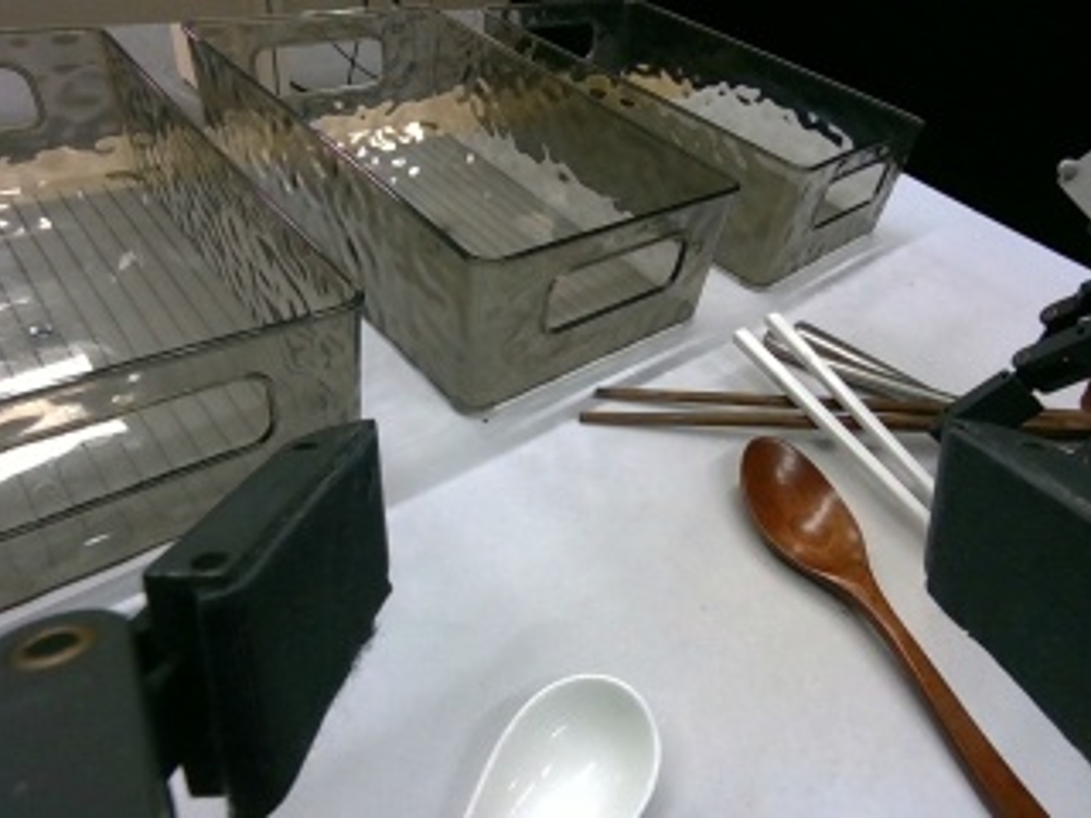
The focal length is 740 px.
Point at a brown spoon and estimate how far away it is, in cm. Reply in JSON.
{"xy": [802, 519], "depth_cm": 27.6}
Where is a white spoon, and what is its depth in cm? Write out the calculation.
Pixel: (571, 765)
Edges: (496, 746), (659, 746)
Apparent span = 659 - 496 = 163 px
Physical span ≈ 4.5 cm
Distance from the camera = focal length · physical span / apparent span = 740 · 4.5 / 163 = 20.4 cm
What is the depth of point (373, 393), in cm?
31.0
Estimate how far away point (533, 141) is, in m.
0.45
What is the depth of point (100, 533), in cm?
21.8
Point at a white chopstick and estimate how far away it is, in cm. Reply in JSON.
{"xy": [748, 342], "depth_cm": 36.5}
